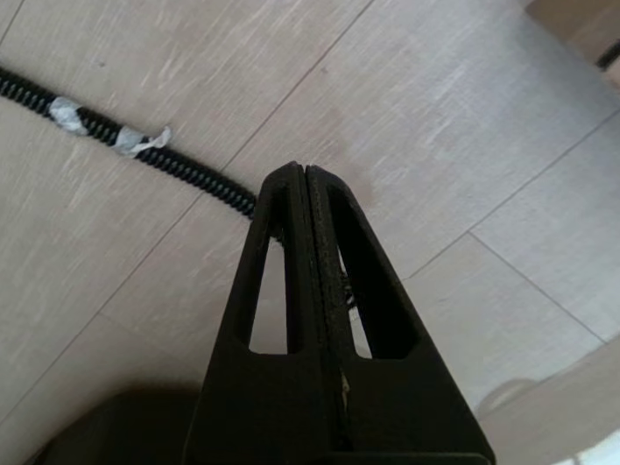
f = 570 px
depth check: the spot at pixel 537,400 vs the spot at pixel 33,55, which is farther
Return JSON. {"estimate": "spot at pixel 537,400"}
Which is farther out, the spot at pixel 615,34 or the spot at pixel 193,172? Return JSON. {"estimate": "spot at pixel 193,172"}
Is the spot at pixel 524,82 less than 23 centimetres away from where the picture was taken? Return JSON. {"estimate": false}
Which is the closer of the two, the spot at pixel 397,39 or the spot at pixel 572,407? Return JSON. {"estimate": "spot at pixel 397,39"}
